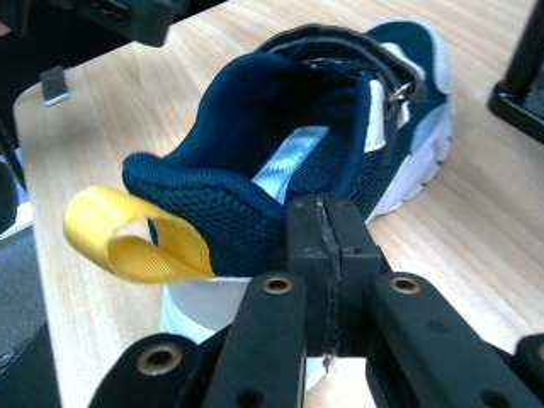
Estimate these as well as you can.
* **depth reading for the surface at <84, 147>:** 27 cm
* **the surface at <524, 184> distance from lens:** 19 cm
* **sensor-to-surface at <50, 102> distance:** 31 cm
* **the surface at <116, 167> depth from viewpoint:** 25 cm
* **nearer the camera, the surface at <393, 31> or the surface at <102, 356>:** the surface at <102, 356>
